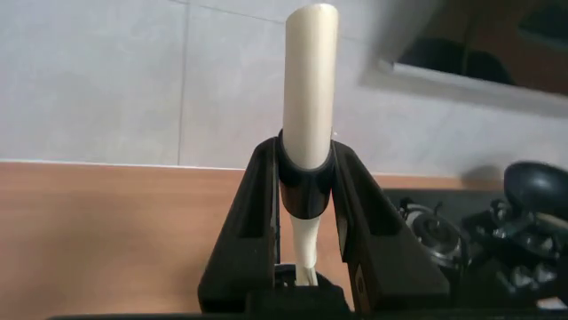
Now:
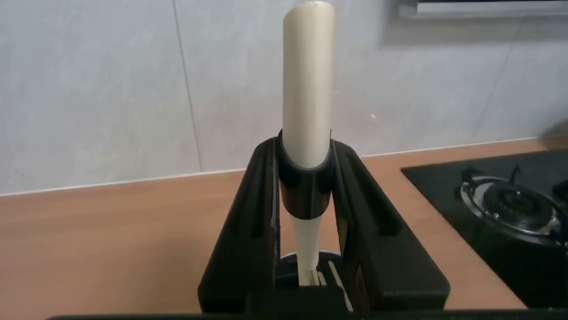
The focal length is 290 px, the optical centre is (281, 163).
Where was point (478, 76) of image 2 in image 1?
[427, 123]
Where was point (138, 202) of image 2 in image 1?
[116, 187]
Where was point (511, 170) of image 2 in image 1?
[436, 204]
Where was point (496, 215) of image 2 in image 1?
[420, 239]
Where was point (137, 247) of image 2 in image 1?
[116, 233]
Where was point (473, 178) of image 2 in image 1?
[408, 205]
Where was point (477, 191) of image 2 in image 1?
[409, 217]
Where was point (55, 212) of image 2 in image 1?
[27, 187]
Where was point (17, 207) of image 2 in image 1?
out of view
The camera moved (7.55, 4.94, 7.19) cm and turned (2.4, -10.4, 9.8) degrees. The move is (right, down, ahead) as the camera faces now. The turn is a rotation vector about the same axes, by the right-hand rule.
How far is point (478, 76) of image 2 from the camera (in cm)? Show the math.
Match in image 1: (427, 123)
Lens distortion: small
Without the rotation = (427, 123) rotated by (-2.4, 10.4, -9.8) degrees = (489, 100)
Shift in y = 100 − 76 = 24 px
Pixels from centre = 100 − 163 = -63 px
Depth = (focal length × move down − pixels from centre × move ahead) / shift = (290 × 4.94 − (-63) × 7.19) / 24 = (1432.6 − (-452.97)) / 24 = 1885.57 / 24 = 78.6 cm
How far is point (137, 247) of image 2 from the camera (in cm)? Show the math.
Match in image 1: (116, 233)
Lens distortion: small
Without the rotation = (116, 233) rotated by (-2.4, 10.4, -9.8) degrees = (192, 261)
Shift in x = 192 − 137 = 55 px
Pixels from centre = 192 − 281 = -89 px
Depth = (focal length × move right − pixels from centre × move ahead) / shift = (290 × 7.55 − (-89) × 7.19) / 55 = (2189.5 − (-639.91)) / 55 = 2829.41 / 55 = 51.4 cm
